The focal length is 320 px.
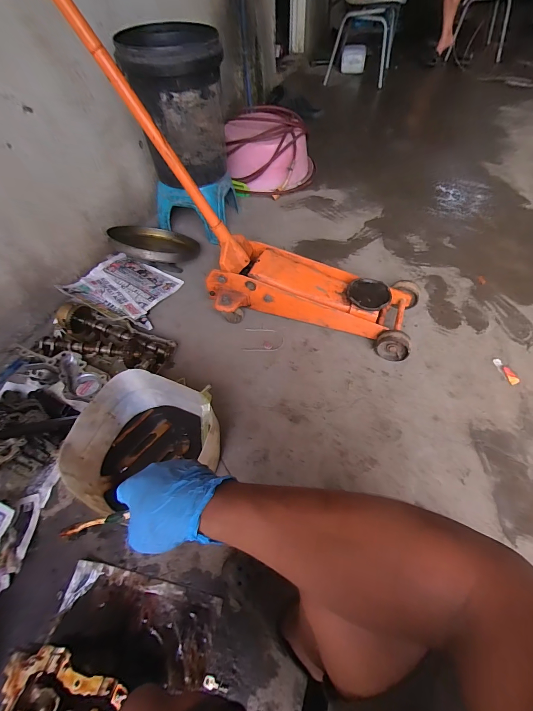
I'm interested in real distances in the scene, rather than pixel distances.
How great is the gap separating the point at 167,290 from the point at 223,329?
0.951 ft

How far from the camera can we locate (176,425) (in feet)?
2.759

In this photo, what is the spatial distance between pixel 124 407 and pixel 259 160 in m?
1.227

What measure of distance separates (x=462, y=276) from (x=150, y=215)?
1.242 metres

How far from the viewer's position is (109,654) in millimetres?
589

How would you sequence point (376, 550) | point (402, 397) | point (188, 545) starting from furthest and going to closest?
1. point (402, 397)
2. point (188, 545)
3. point (376, 550)

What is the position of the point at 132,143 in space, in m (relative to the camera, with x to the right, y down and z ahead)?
(-0.487, -0.770, 1.161)

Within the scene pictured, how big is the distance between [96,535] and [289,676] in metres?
0.476

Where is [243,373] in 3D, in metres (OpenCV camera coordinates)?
(-0.067, 0.052, 0.932)

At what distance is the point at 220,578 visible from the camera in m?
0.651

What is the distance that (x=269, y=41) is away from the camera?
6.142 ft

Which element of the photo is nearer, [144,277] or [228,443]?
[228,443]

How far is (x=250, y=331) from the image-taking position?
1037mm

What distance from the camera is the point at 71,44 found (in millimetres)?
875

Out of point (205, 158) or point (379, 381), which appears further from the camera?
point (205, 158)

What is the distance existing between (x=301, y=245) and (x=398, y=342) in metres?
0.603

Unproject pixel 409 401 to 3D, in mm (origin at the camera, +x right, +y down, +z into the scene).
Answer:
(394, 128, 881)

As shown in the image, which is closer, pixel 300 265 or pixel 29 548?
pixel 29 548

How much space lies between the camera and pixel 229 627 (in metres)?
0.613

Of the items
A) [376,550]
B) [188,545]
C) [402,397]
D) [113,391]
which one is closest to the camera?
[376,550]

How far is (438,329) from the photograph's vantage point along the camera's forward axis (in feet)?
3.369

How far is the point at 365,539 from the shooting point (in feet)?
0.716

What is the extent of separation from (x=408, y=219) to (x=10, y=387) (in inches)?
61.66
